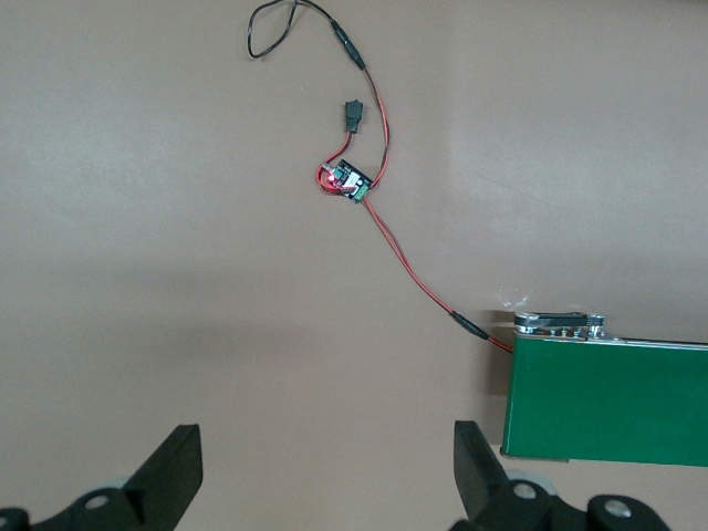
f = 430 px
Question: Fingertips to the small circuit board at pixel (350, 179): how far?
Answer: Around 16.4 in, I'd say.

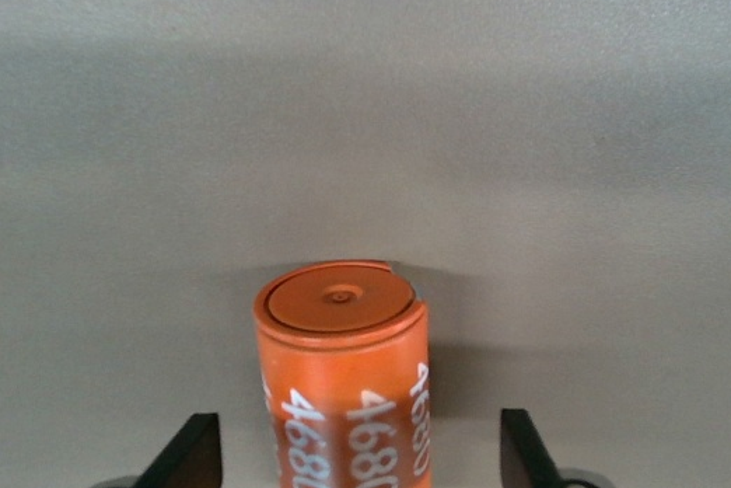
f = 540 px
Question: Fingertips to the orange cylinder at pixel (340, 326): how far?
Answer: Around 2.0 in, I'd say.

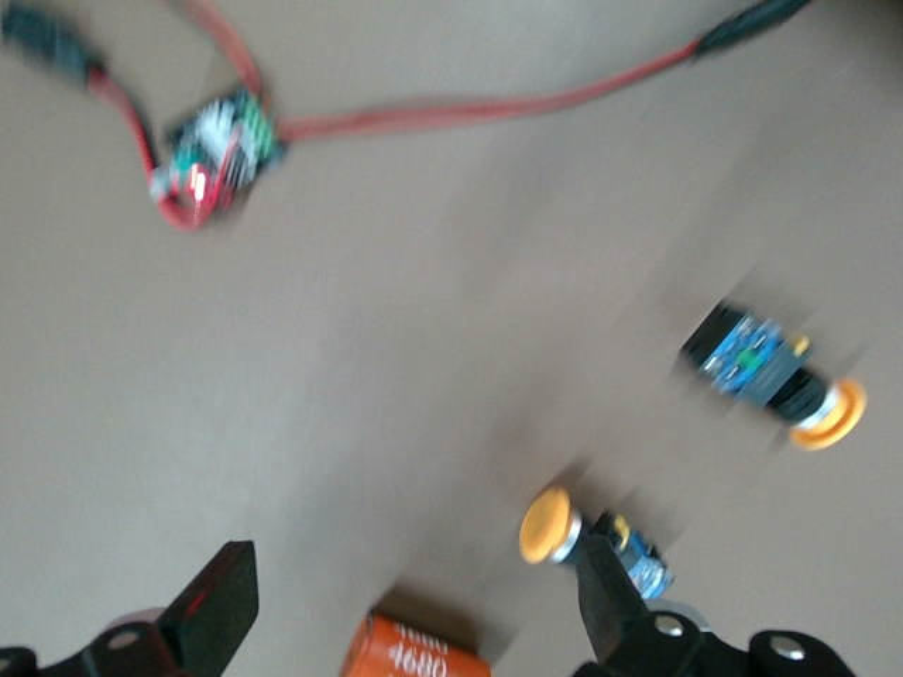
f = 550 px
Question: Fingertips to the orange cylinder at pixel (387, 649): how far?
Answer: Around 7.1 in, I'd say.

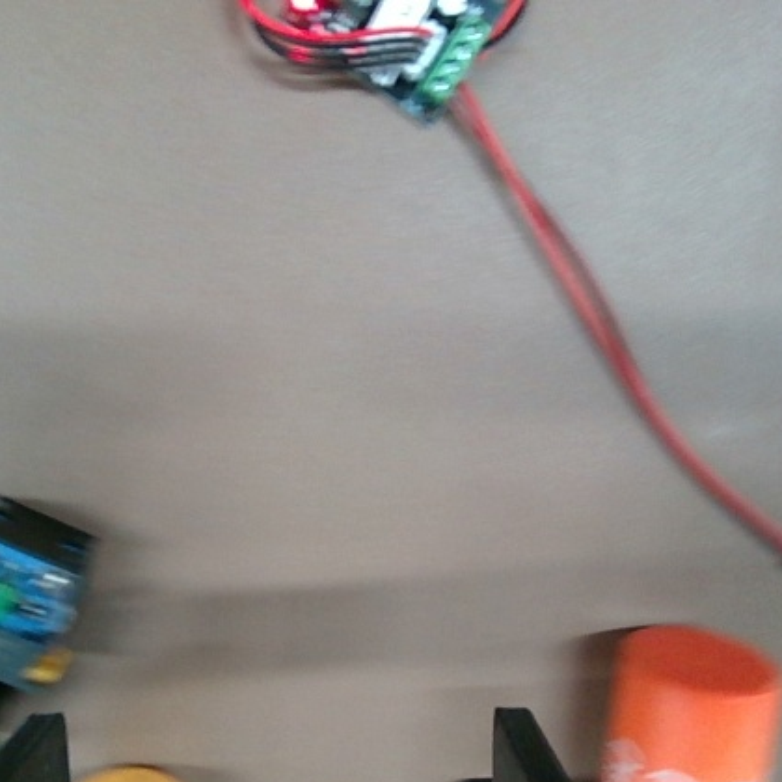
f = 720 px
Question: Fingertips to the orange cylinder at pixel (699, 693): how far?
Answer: Around 5.2 in, I'd say.

